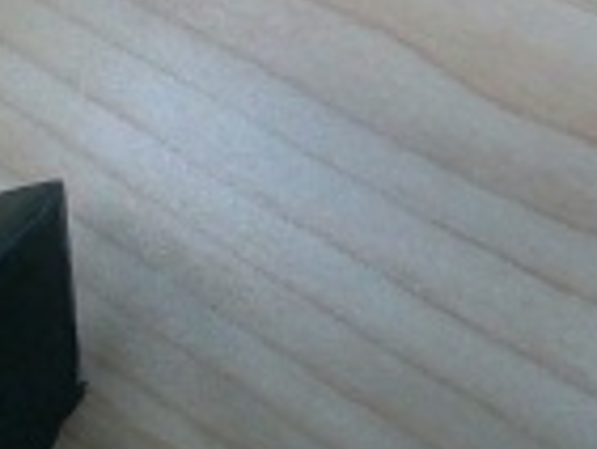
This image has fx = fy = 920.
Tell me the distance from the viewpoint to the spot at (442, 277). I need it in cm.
11.2 cm

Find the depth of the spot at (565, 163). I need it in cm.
11.8 cm

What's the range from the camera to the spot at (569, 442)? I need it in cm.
10.2 cm

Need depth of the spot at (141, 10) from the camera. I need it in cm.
13.5 cm

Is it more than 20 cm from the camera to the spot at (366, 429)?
No

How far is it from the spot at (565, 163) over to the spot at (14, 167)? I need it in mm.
73 mm

